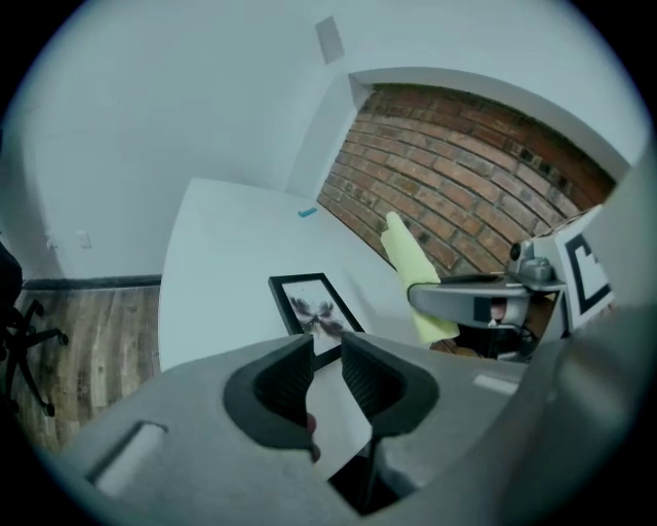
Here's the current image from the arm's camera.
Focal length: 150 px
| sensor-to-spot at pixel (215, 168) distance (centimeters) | 51.9 |
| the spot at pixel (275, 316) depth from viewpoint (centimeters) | 19.8 |
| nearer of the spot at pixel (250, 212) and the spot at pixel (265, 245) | spot at pixel (265, 245) |
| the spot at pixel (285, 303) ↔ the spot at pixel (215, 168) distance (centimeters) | 69.0 |
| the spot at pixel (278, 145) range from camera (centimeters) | 57.6 |
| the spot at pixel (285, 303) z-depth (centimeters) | 21.3 |
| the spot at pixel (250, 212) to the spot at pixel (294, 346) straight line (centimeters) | 41.6 |
